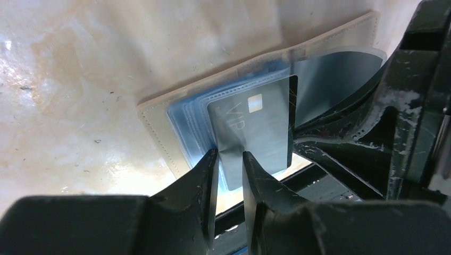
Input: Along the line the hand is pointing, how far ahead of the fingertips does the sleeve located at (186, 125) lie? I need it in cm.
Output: 0.7 centimeters.
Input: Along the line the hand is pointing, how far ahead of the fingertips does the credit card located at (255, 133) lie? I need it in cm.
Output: 1.1 centimeters.
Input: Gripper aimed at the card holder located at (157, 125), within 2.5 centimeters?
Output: Nope.
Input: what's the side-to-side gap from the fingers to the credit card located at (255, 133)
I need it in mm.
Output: 16 millimeters to the right.
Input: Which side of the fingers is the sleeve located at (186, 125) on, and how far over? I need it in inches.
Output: 1.0 inches to the left.
